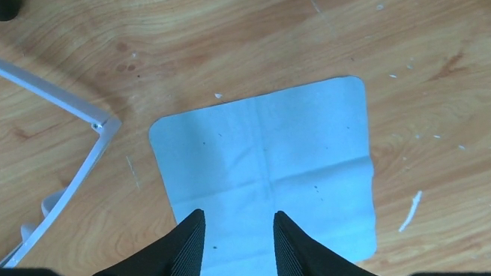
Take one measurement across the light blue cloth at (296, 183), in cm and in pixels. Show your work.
Real size ~ 13.5 cm
Endpoints: (174, 212), (371, 166)
Size in the image = sqrt((371 - 174)**2 + (212 - 166)**2) = 202 px
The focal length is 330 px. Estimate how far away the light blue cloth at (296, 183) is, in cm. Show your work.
Depth = focal length * real size / size in the image = 330 * 13.5 / 202 = 22.1 cm
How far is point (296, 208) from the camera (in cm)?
22.3
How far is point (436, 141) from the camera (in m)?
0.215
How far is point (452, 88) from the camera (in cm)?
20.3
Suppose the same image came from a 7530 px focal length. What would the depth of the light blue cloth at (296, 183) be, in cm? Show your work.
Depth = focal length * real size / size in the image = 7530 * 13.5 / 202 = 503.2 cm
